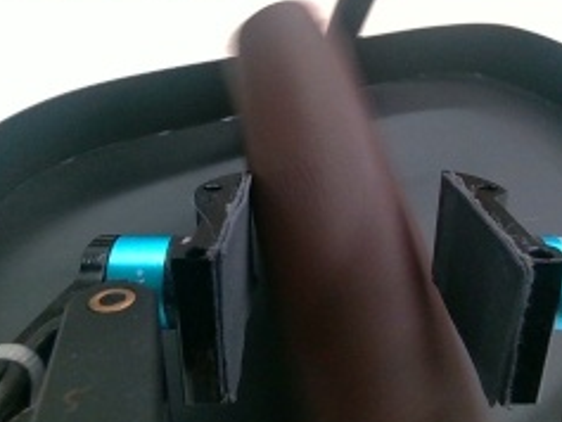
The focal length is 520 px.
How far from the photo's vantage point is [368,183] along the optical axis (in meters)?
0.12

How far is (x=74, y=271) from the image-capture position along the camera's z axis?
0.14m

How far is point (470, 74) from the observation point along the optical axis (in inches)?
9.11

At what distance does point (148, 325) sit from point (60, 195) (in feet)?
0.33

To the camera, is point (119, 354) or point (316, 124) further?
point (316, 124)

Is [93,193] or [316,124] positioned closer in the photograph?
[316,124]

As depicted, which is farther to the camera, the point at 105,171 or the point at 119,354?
the point at 105,171

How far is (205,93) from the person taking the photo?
6.62 inches

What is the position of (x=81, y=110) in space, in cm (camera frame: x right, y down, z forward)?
(-5.5, -2.8, 14.5)

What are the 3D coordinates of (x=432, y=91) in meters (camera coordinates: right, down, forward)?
(0.067, -0.053, 0.223)

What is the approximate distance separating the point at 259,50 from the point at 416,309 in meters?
0.09

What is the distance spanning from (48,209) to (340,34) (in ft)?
0.34

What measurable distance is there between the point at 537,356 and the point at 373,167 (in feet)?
0.21

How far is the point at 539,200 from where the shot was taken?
208 mm

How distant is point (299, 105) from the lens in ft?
0.43

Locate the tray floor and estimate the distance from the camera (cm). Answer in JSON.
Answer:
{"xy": [522, 143], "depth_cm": 22.4}

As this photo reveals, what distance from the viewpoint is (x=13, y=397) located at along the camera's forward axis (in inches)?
2.56

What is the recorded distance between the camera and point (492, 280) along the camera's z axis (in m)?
0.09
